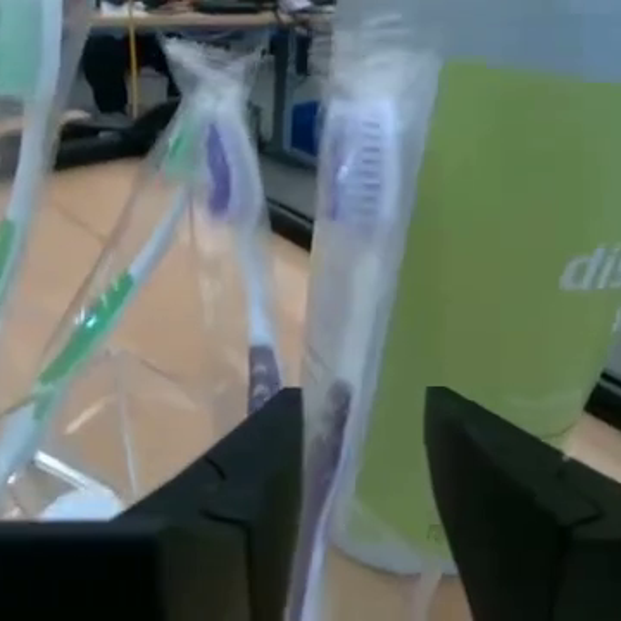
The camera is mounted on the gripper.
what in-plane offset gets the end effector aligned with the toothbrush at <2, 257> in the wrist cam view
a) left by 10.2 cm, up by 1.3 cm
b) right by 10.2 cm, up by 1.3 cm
a
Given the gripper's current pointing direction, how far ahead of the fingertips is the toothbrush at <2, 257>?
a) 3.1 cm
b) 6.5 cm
b
